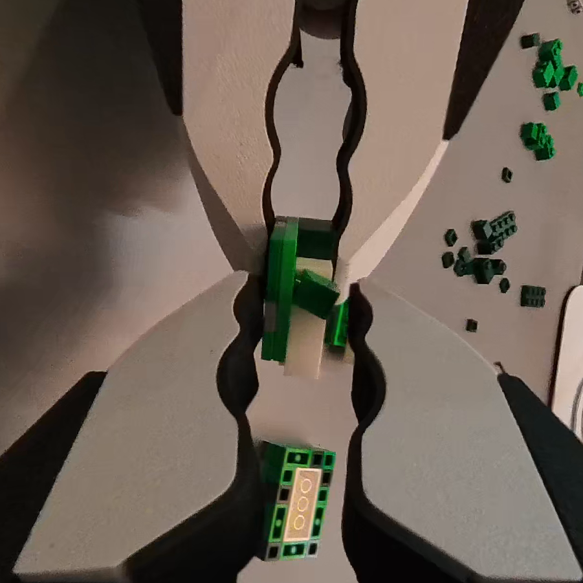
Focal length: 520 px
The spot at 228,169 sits 13.9 cm from the camera.
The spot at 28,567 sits 6.2 cm from the camera.
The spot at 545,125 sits 37.6 cm from the camera.
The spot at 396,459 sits 7.5 cm from the camera.
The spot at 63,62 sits 17.6 cm from the camera.
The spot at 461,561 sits 6.1 cm from the camera.
